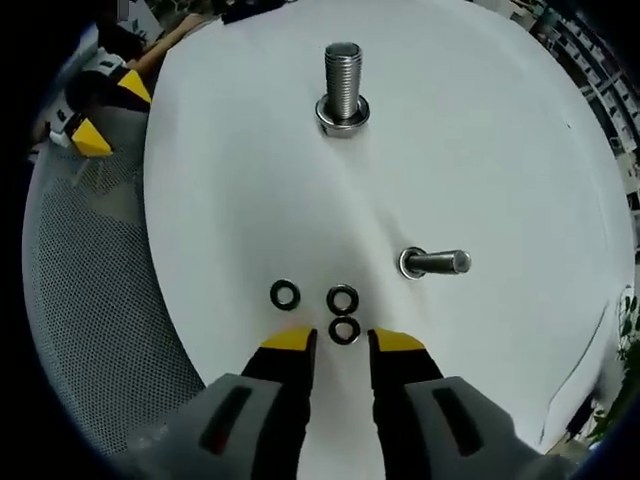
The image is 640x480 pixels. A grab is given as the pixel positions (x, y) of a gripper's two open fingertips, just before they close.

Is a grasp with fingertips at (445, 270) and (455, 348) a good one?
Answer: No

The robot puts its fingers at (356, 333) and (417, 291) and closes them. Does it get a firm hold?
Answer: No

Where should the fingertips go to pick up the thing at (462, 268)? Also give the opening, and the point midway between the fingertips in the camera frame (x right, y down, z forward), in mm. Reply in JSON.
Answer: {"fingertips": [[392, 224], [462, 296]], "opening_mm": 55, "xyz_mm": [48, 12, 96]}

